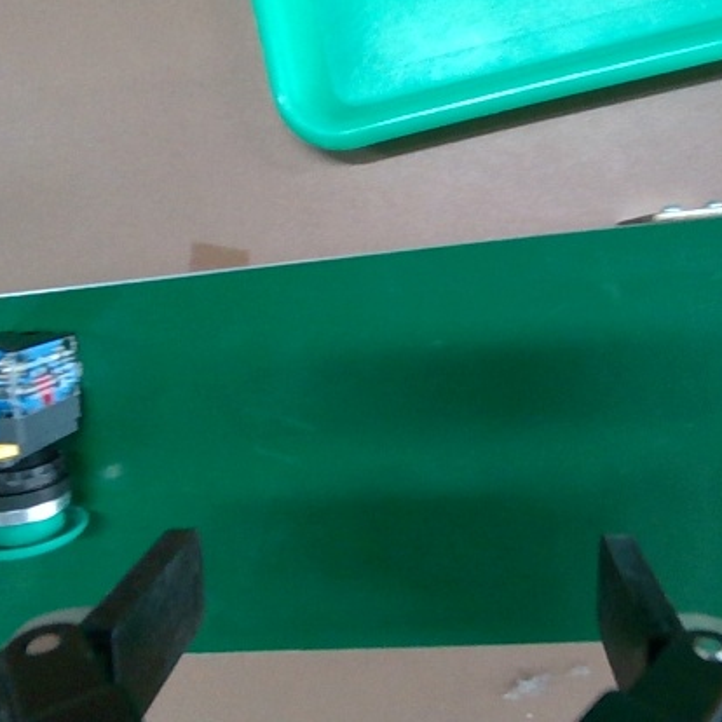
Q1. whats the distance gripper tips -> the green tray at 421,7
A1. About 0.235 meters.

